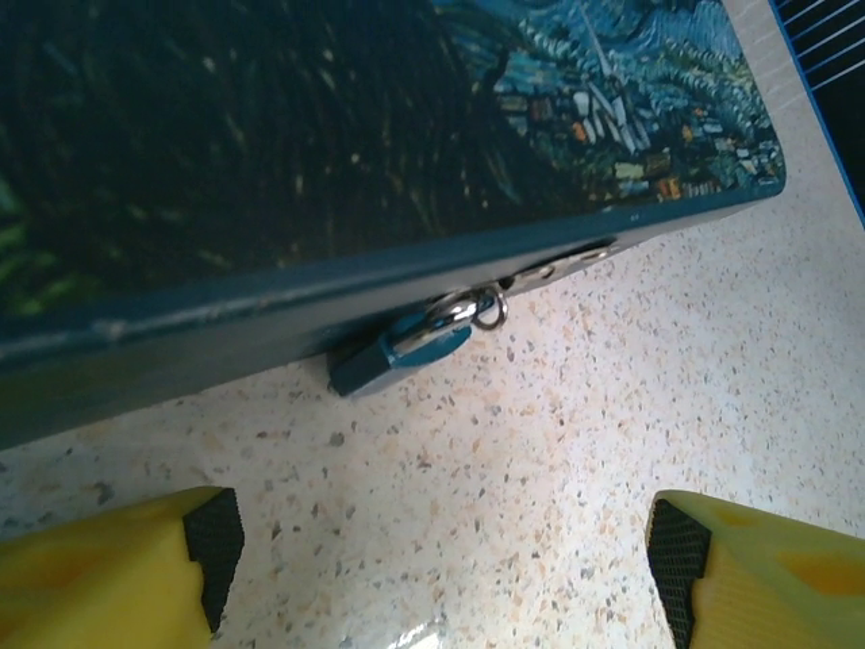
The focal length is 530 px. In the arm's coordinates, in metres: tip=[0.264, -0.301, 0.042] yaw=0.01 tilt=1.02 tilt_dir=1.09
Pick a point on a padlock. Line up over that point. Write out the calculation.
Padlock: pixel (400, 354)
Going straight down, the gripper lands at: (353, 519)
Error right in the picture ~ -0.008 m (measured in the arm's xy plane; from this camera angle, the point appears right of the landing spot)
Error up in the picture ~ 0.029 m
Picture right, in the arm's axes = (cos(yaw), sin(yaw)) = (cos(0.01), sin(0.01)) = (1.000, 0.010)
Picture up, in the arm's axes = (-sin(yaw), cos(yaw)) = (-0.010, 1.000)
Move = error right * picture right + error up * picture up = -0.008 * (1.000, 0.010) + 0.029 * (-0.010, 1.000) = (-0.008, 0.029) m
Goal = tip + move = (0.264, -0.301) + (-0.008, 0.029) = (0.256, -0.272) m
Distance to move = sqrt((-0.008)**2 + 0.029**2) = 0.030 m
Lined up to begin with (within 0.02 m)? 0.030 >= 0.02, so no
